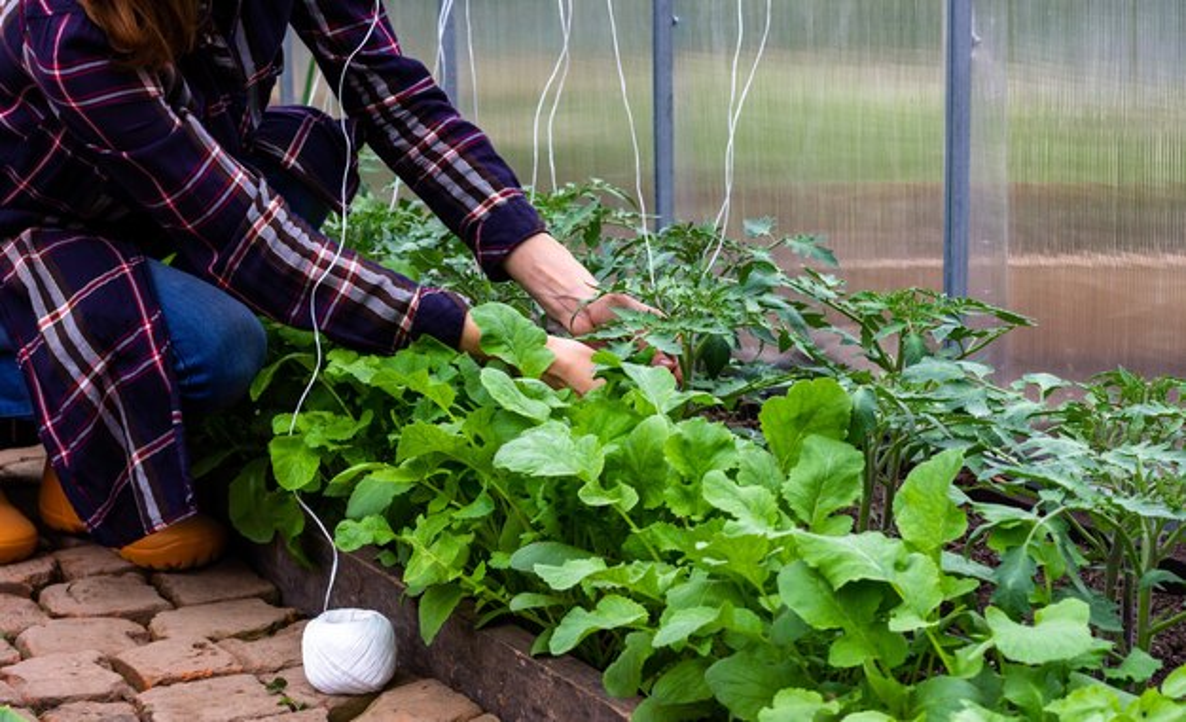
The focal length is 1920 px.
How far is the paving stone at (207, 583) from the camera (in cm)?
309.8
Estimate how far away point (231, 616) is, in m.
2.928
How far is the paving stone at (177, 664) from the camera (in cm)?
271.3
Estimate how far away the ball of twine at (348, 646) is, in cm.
253.1
